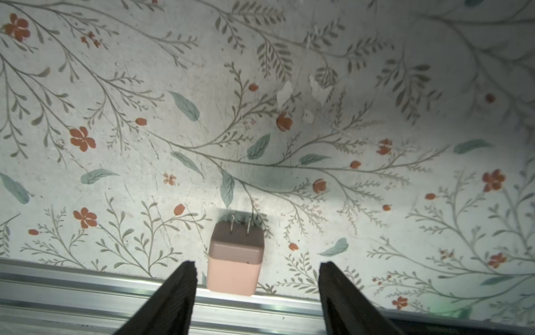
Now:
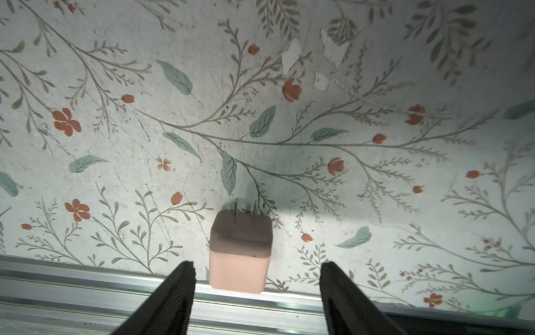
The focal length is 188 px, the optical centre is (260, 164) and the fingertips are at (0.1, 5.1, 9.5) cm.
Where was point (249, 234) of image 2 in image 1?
[244, 243]
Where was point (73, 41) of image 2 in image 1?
[95, 71]
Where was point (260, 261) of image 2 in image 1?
[253, 267]
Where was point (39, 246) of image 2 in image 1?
[43, 251]
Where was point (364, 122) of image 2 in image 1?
[343, 150]
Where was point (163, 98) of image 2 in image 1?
[173, 123]
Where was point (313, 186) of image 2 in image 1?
[300, 202]
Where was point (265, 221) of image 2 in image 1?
[258, 231]
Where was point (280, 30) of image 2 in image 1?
[276, 73]
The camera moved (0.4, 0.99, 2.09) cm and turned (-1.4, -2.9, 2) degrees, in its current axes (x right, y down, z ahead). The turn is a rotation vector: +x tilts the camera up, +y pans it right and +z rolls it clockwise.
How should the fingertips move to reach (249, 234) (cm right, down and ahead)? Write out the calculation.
Match in image 1: (244, 243)
Lens distortion: small
With the camera's turn undone = (244, 243) rotated by (1.4, 2.9, -2) degrees = (256, 238)
Shift in x = 256 - 249 = 7 px, too small to triangulate
Depth by eye ~ 12.1 cm
Right of the camera ~ -0.7 cm
Down from the camera ~ 4.2 cm
Offset = (right, down, depth) - fingertips = (-0.7, 4.2, 12.1) - (0.1, 5.1, 9.5) = (-0.8, -0.9, 2.6) cm
Between the fingers? no
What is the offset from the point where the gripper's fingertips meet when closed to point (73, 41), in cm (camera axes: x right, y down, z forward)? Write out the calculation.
Match in image 1: (95, 71)
Lens distortion: small
With the camera's turn undone = (95, 71) rotated by (1.4, 2.9, -2) degrees = (106, 75)
Shift in y = 75 - 41 = 34 px
Pixels from centre = 75 - 164 = -89 px
Depth = (focal length * move down - pixels from centre * move ahead) / shift = (188 * 0.99 - (-89) * 2.09) / 34 = (186.12 - (-186.01)) / 34 = 372.13 / 34 = 10.9 cm
Right of the camera ~ -10.9 cm
Down from the camera ~ -6.7 cm
Offset = (right, down, depth) - fingertips = (-10.9, -6.7, 10.9) - (0.1, 5.1, 9.5) = (-11.0, -11.8, 1.4) cm
Between the fingers? no
